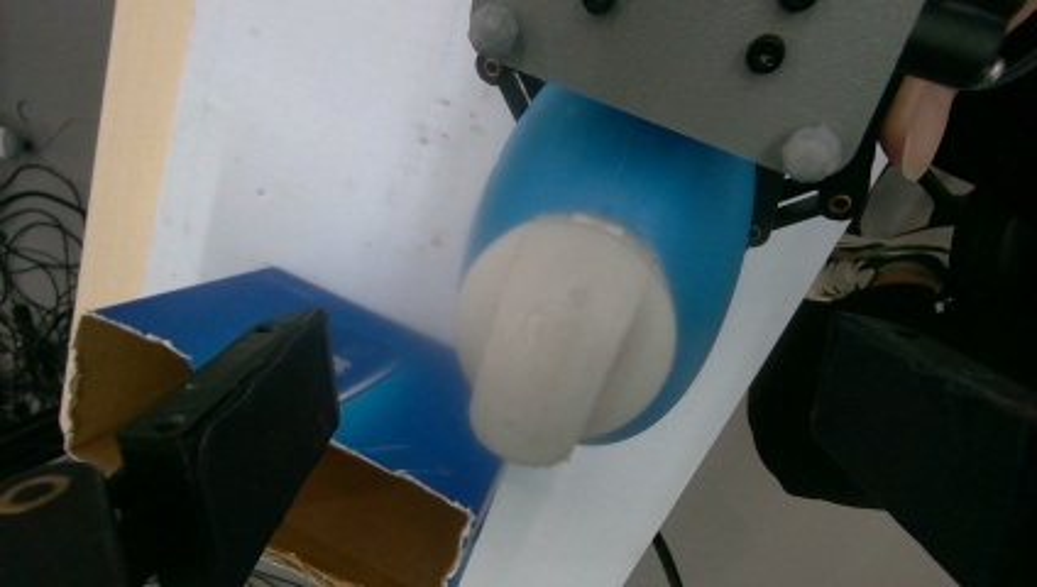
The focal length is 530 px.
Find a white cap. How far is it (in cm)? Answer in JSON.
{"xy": [566, 336], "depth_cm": 5.6}
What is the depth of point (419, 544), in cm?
35.3
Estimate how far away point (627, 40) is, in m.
0.056
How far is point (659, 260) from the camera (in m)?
0.073
